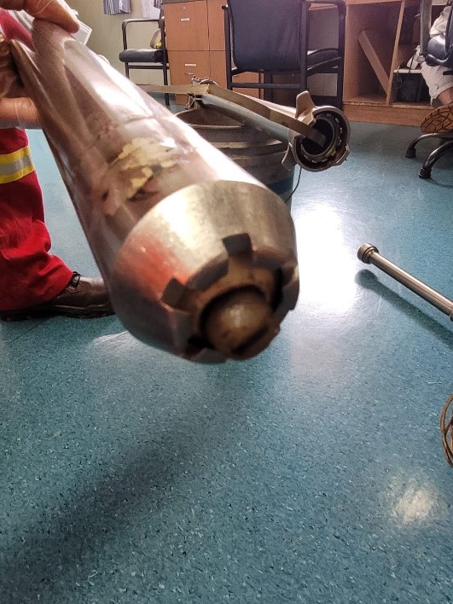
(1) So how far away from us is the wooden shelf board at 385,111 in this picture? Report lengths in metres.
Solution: 5.00 metres
